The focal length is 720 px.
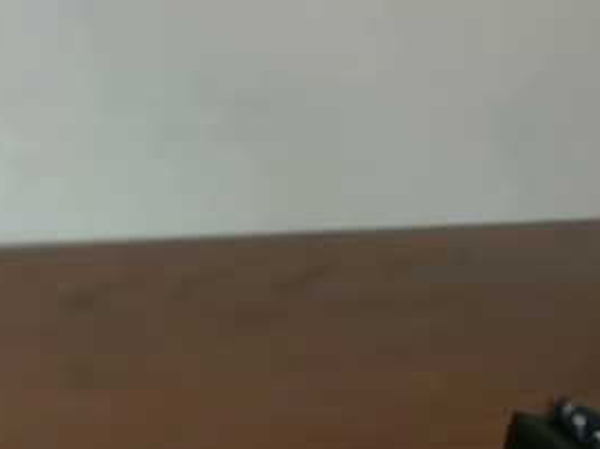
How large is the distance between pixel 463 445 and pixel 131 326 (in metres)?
0.258

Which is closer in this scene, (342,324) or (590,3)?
(342,324)

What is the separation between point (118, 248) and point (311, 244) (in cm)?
20.1

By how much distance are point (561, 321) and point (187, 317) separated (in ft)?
1.147

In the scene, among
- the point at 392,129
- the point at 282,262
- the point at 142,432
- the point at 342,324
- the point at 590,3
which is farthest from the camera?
the point at 590,3

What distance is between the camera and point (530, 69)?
0.867 m

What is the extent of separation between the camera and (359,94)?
0.759m

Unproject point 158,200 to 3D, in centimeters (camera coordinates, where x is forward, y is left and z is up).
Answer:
(69.0, 13.9, 2.4)

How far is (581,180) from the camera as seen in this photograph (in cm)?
99.0

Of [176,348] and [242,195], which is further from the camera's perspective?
[242,195]

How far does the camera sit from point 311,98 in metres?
0.730

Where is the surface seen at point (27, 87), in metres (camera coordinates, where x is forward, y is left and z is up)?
(0.584, 0.232, 0.117)

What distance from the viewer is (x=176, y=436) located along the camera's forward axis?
46.4cm

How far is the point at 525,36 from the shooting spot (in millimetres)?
845

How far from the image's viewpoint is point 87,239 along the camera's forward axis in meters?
0.671

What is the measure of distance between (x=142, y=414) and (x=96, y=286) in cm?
16.8

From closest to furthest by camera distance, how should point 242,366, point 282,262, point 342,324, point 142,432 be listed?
1. point 142,432
2. point 242,366
3. point 342,324
4. point 282,262

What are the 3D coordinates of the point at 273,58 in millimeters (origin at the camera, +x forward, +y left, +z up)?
(690, 27, 161)

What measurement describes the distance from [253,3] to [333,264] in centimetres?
26.6

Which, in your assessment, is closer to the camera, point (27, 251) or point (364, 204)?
point (27, 251)

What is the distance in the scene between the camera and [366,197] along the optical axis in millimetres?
823

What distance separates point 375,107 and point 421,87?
0.204 ft

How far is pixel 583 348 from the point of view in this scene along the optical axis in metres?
0.661
